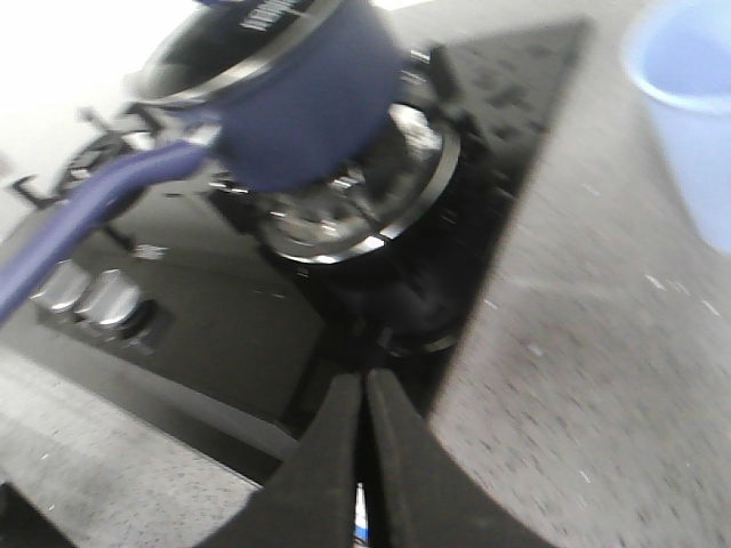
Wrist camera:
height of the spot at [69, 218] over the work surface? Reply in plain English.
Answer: Its height is 15.1 cm.
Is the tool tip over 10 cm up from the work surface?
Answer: yep
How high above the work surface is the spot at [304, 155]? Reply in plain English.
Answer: Its height is 8.9 cm.
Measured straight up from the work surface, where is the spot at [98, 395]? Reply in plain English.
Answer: It's 0.0 cm up.
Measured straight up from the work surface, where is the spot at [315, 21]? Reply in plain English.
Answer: It's 15.2 cm up.
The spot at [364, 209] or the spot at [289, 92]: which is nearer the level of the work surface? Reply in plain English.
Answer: The spot at [364, 209] is lower.
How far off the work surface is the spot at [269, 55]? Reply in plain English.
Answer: It's 15.3 cm up.
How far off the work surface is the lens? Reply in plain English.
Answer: It's 25.8 cm up.
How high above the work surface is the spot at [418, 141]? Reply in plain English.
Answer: Its height is 1.8 cm.
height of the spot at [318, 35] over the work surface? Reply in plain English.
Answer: It's 14.5 cm up.
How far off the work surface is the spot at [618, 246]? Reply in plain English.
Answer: Its height is 0.0 cm.
